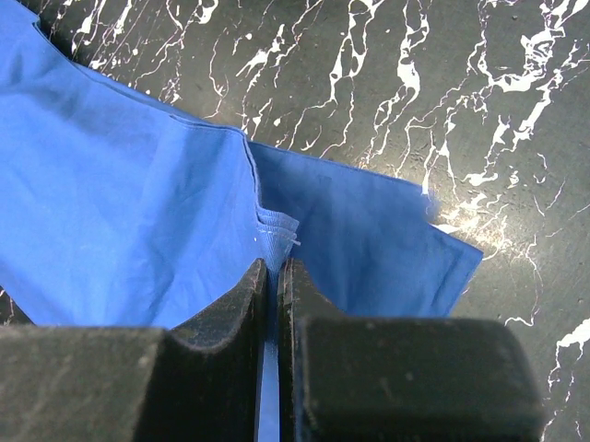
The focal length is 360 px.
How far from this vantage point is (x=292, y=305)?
9.2cm

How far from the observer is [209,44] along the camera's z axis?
14.25 inches

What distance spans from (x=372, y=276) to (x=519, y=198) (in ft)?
0.424

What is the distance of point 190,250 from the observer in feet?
1.083

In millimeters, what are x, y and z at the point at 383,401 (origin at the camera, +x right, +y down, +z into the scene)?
(7, 15, 29)

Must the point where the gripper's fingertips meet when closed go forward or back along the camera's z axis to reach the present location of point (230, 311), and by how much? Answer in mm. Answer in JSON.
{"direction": "back", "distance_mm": 62}

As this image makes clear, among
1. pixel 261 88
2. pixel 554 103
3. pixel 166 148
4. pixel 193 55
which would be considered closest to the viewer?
pixel 554 103

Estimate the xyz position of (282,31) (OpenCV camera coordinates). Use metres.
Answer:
(-0.012, -0.181, 0.338)

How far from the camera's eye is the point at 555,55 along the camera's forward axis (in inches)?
10.62

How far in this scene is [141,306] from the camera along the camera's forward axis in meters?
0.337

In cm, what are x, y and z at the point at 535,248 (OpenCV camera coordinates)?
(18.4, 1.8, 27.6)

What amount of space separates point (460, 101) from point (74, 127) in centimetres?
35.9

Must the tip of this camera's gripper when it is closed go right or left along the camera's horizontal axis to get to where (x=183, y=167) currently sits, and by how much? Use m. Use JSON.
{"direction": "left", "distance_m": 0.091}

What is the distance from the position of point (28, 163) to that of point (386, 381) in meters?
0.449

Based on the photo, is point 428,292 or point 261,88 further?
point 261,88

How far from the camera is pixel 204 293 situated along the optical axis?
32.8 cm

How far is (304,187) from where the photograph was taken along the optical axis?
322mm

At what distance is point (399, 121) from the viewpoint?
30.6 centimetres

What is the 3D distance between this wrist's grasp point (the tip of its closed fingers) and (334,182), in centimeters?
18.2

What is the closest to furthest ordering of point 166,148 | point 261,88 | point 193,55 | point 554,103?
point 554,103 → point 166,148 → point 261,88 → point 193,55

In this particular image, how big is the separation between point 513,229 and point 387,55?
0.579 feet

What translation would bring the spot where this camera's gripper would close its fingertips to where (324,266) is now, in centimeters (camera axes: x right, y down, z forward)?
(3.3, 2.0, 16.5)

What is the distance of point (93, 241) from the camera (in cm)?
34.5

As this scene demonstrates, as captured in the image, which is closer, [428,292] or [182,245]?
[428,292]

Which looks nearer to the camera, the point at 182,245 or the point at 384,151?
the point at 384,151

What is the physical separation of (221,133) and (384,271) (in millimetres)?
184

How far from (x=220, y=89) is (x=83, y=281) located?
0.229m
